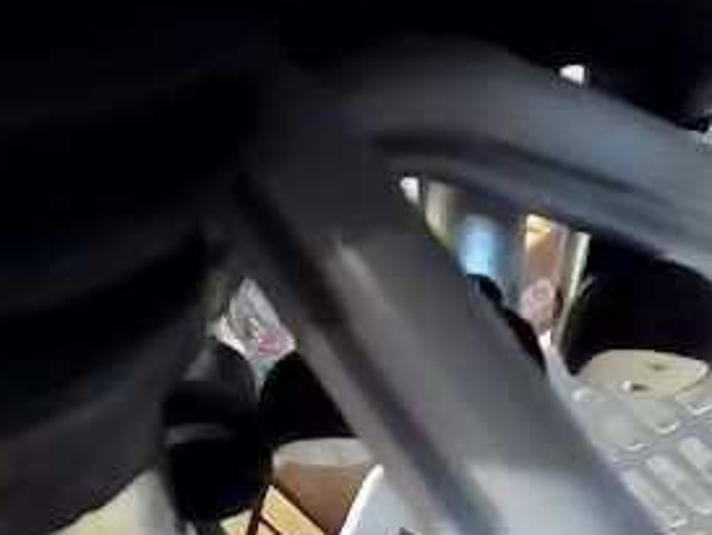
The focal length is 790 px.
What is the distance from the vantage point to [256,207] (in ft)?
0.208

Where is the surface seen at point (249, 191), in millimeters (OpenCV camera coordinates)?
(-8, -6, 64)

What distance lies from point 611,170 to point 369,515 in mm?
262

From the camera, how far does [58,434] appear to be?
62 mm

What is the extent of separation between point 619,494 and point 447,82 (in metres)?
0.038

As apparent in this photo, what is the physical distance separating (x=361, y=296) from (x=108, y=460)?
0.028 metres

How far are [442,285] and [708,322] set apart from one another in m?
0.053

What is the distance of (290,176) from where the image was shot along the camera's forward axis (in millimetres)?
63

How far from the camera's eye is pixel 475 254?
9.9 cm

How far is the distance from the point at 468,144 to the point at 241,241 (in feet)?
0.076

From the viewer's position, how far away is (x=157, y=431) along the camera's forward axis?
0.240ft

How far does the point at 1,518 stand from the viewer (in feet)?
0.222

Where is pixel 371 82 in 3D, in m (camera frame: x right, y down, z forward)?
(0.001, -0.015, 0.071)

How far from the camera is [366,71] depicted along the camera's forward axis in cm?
7.1

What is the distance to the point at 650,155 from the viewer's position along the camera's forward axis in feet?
0.265

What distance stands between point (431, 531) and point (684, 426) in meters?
0.266

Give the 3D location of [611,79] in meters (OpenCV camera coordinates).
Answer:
(0.025, -0.018, 0.085)

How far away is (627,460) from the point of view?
0.310 m
